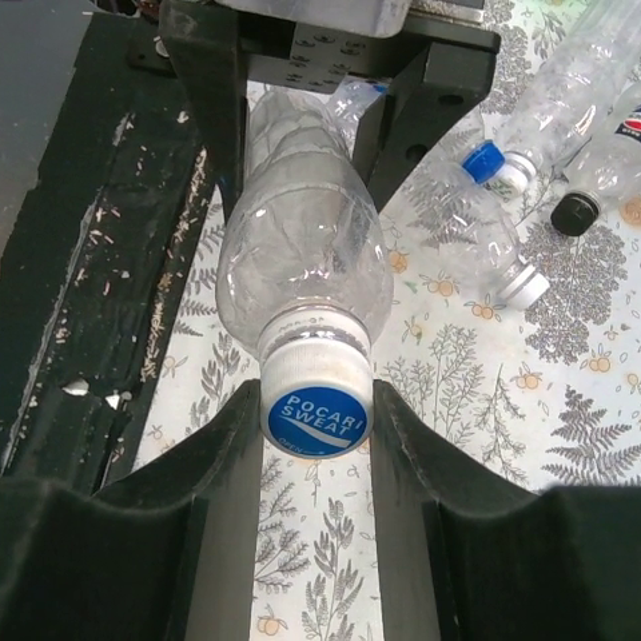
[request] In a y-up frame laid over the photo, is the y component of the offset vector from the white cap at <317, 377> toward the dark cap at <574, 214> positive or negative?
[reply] positive
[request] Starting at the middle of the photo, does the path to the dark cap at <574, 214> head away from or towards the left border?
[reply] away from
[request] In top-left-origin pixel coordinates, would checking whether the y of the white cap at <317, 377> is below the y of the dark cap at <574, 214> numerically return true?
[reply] no
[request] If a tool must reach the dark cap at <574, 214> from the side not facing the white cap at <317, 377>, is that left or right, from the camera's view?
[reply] right
